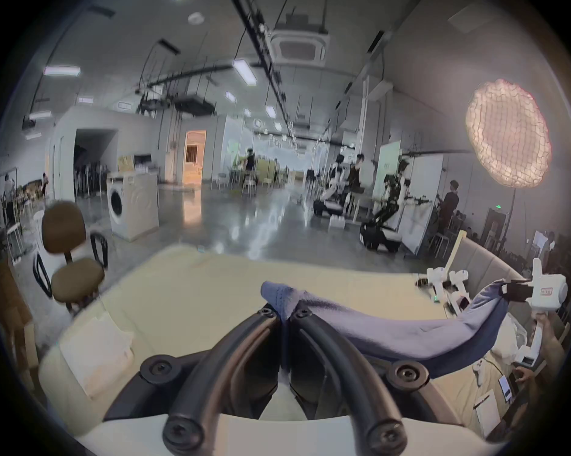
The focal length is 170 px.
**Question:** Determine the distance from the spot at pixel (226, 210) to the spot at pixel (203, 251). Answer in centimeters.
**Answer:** About 266.7 centimeters apart.

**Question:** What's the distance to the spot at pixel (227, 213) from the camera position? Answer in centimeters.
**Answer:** About 326.9 centimeters.

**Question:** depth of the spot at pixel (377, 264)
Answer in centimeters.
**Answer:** It's roughly 204.3 centimeters from the lens.

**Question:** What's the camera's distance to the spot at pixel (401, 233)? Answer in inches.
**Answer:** Close to 116.5 inches.

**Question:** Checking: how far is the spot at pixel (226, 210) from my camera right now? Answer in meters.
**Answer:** I'd estimate 3.434 meters.

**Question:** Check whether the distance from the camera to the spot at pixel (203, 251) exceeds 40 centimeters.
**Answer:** Yes

